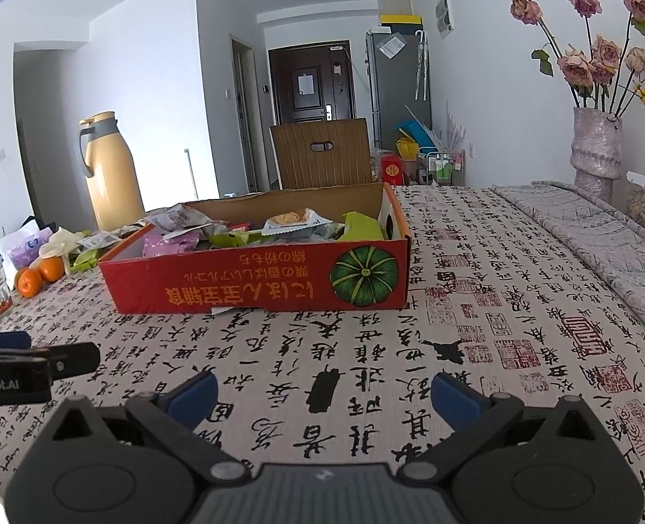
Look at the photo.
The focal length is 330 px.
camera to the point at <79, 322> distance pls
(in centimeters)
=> It's 32.2 cm away.
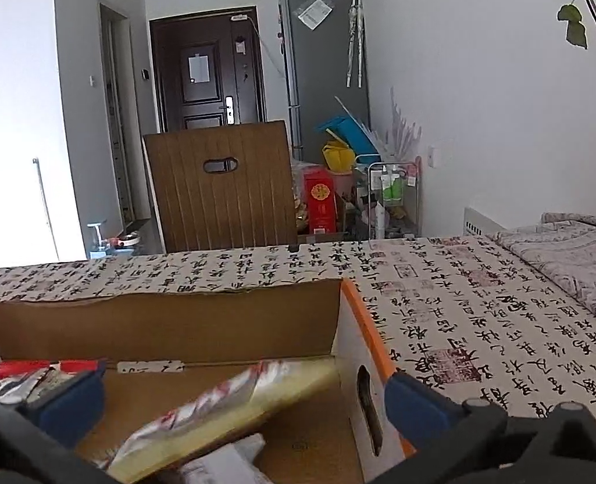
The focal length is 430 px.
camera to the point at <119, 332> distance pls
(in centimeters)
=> It's 32.0 cm away.
